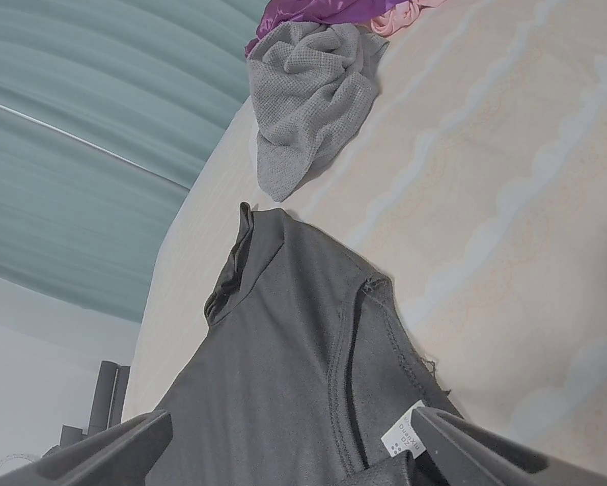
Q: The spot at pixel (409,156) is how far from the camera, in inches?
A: That's 7.4 in.
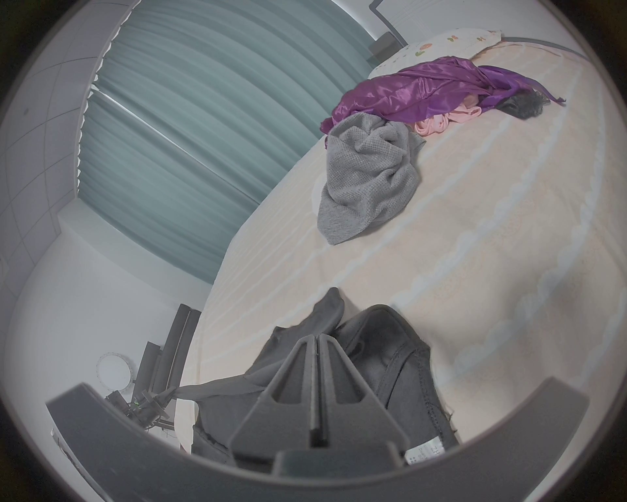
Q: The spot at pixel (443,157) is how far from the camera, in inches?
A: That's 7.3 in.
